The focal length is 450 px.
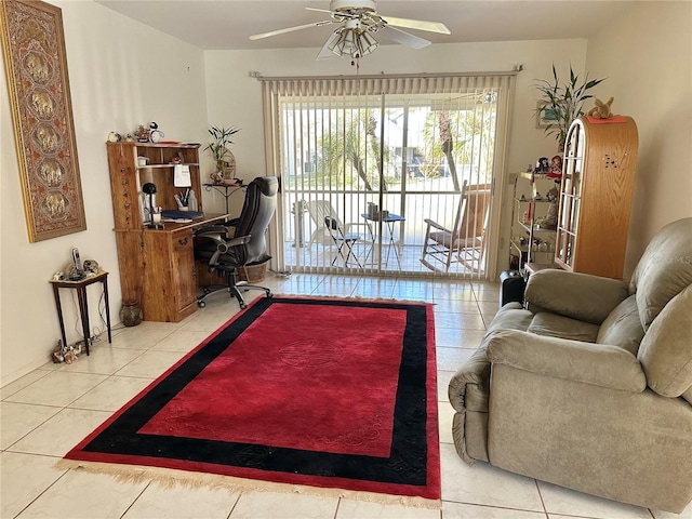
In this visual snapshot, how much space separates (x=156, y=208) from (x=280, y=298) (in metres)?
1.42

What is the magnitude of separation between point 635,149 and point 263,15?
3.01 metres

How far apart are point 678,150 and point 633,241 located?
2.60ft

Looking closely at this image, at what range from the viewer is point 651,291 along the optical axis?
6.25 ft

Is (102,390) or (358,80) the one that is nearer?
(102,390)

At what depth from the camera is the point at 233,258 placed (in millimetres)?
4207

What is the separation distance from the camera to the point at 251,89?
5.21 meters

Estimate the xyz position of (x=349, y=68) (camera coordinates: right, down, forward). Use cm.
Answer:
(4, -208, 496)

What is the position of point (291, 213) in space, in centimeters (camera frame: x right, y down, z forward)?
(-65, -55, 542)

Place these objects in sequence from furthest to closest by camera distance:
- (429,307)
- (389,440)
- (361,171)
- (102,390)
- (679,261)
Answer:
(361,171)
(429,307)
(102,390)
(389,440)
(679,261)

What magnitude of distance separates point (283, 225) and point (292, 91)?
1529mm

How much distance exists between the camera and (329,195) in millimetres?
5270

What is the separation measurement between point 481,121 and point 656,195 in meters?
2.18

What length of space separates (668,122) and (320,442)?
2878 mm

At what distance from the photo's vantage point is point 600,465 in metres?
1.76

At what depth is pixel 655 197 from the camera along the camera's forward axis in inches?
119

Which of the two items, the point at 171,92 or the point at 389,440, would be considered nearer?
the point at 389,440

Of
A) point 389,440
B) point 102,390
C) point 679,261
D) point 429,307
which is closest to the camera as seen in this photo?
point 679,261

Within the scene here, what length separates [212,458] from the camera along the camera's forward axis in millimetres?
2113

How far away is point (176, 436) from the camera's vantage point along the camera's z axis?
2.29 m

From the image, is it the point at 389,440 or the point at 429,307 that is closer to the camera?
the point at 389,440

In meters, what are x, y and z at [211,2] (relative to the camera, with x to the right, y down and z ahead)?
(-1.04, -1.98, 3.51)

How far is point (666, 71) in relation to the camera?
2938mm
